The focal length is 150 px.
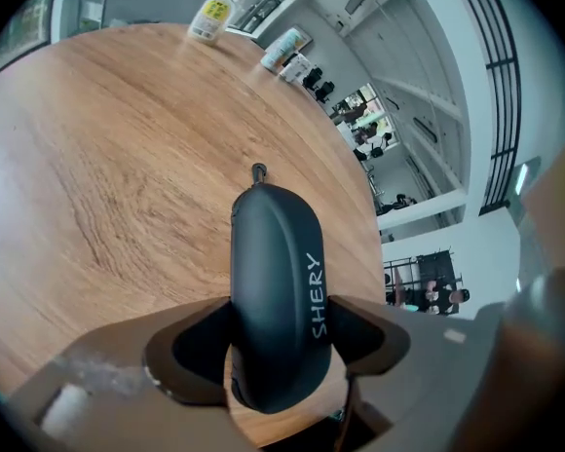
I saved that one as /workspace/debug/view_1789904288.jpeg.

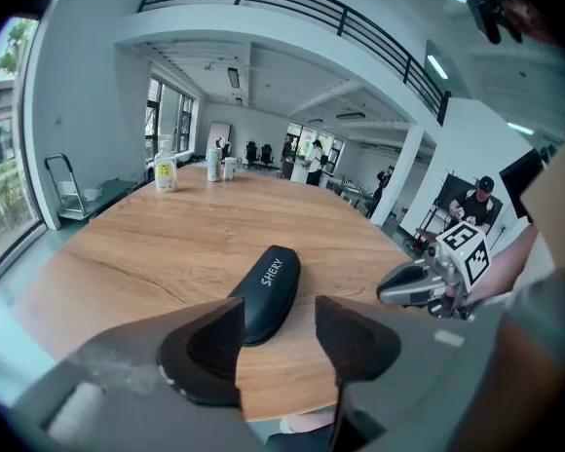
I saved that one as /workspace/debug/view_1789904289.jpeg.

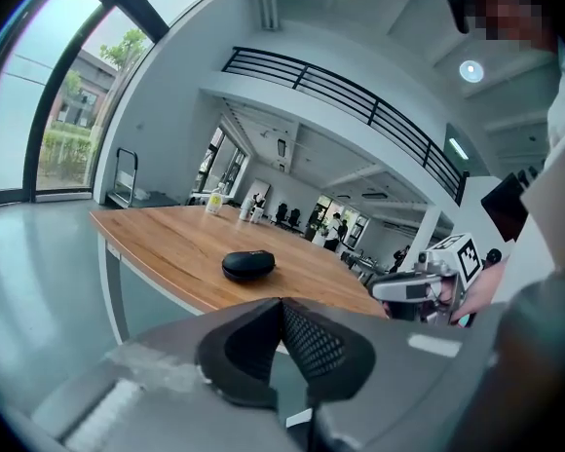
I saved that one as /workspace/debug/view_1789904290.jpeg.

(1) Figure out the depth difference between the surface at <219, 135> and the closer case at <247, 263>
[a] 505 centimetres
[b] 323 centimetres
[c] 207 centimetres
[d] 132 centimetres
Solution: b
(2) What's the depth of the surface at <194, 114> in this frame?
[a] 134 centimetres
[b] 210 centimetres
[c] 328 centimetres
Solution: b
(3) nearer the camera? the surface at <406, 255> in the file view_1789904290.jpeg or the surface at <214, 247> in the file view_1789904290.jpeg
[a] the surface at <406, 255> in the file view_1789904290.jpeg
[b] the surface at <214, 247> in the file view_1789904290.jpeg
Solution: b
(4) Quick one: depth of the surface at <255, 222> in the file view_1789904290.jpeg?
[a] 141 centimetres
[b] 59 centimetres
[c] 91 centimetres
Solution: c
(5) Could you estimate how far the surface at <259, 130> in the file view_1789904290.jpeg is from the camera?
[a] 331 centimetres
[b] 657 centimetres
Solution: a
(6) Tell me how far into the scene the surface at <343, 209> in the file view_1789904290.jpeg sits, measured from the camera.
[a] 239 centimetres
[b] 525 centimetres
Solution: b
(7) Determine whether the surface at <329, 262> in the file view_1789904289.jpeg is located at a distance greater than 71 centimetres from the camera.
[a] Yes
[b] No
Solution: b
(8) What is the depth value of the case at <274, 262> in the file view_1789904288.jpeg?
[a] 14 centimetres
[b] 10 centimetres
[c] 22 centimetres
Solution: b
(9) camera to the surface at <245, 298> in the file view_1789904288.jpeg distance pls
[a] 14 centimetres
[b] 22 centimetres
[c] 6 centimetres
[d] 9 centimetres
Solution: d
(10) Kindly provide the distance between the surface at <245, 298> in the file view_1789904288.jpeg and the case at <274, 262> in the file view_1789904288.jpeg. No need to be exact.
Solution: 3 centimetres
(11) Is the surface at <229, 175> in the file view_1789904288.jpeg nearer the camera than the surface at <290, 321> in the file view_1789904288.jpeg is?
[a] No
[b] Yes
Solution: a
